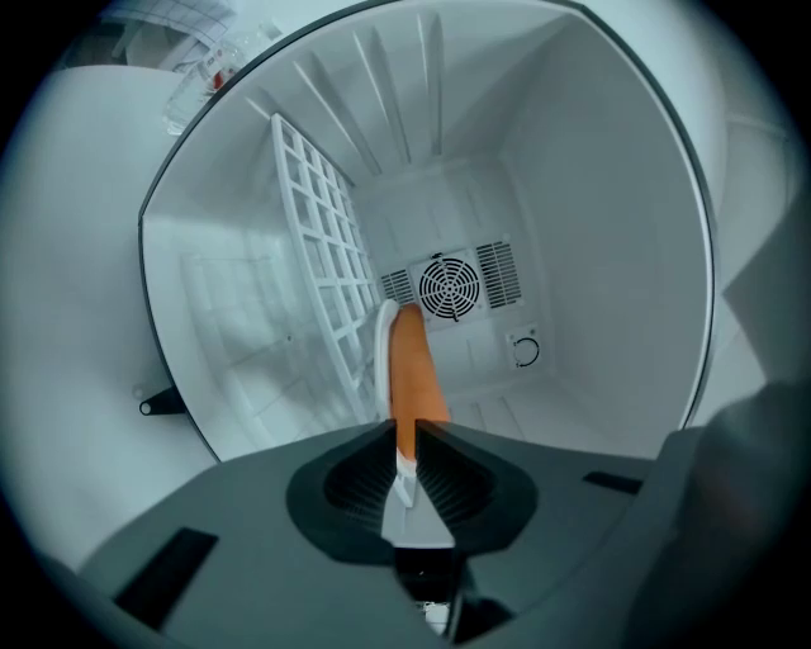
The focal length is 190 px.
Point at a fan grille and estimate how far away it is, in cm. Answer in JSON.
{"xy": [449, 283], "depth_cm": 24.1}
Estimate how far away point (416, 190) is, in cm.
22.5
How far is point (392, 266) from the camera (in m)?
0.255
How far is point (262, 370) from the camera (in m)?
0.204
